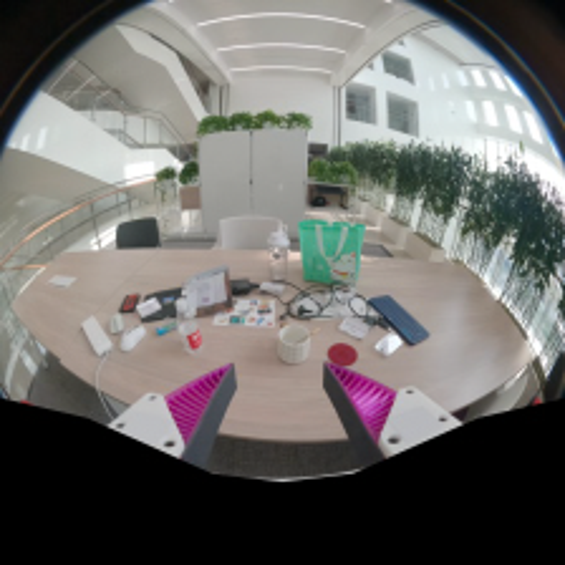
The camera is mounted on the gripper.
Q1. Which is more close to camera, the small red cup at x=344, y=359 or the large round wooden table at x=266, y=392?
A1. The large round wooden table

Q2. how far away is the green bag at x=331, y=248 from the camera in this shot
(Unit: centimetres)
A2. Approximately 85.5 cm

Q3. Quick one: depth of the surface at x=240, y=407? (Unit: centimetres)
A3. Approximately 45.3 cm

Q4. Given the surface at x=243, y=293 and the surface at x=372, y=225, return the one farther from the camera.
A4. The surface at x=372, y=225

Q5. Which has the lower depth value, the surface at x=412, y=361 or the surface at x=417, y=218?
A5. The surface at x=412, y=361

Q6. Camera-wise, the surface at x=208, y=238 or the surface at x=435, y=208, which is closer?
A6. The surface at x=435, y=208

